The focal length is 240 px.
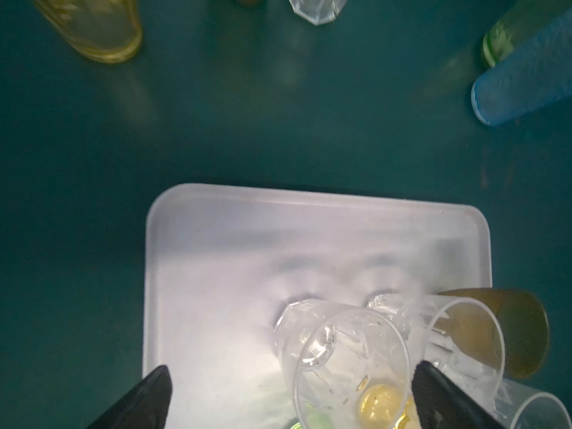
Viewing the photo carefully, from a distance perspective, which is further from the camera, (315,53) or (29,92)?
(315,53)

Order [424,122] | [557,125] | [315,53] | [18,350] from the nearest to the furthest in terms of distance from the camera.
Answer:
[18,350]
[315,53]
[424,122]
[557,125]

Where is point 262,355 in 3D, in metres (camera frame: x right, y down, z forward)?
(-0.021, 0.119, 0.209)

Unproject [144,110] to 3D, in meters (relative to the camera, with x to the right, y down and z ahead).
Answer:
(-0.118, -0.080, 0.211)

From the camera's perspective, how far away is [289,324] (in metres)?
0.22

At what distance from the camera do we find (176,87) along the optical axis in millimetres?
221

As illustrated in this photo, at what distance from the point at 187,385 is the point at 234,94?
0.790ft

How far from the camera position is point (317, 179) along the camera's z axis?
0.815 feet

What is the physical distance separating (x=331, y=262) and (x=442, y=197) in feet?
0.56

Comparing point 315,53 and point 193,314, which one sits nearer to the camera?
point 193,314

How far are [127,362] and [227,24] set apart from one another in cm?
28.8

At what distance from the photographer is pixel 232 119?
231 mm

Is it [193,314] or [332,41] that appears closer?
[193,314]

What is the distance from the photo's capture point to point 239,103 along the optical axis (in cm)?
23.5

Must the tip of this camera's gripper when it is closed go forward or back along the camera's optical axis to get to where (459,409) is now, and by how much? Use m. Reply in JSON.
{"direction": "back", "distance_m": 0.026}

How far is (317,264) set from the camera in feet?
0.77

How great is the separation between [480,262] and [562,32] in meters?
0.23

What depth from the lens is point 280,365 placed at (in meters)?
0.21

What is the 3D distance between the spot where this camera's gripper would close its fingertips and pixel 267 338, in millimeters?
133

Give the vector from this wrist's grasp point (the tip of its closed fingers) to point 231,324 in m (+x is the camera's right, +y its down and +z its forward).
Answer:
(-0.049, 0.031, 0.115)

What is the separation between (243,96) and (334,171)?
0.11m

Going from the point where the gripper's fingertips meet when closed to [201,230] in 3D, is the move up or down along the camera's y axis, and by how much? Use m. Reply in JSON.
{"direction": "up", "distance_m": 0.045}

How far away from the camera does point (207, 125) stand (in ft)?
0.74

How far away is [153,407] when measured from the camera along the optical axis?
7.5 centimetres

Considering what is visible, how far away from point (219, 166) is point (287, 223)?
3.11 inches

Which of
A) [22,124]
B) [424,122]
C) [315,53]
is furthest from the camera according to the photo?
[424,122]

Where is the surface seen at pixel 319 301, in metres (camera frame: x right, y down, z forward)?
(0.033, 0.081, 0.230)
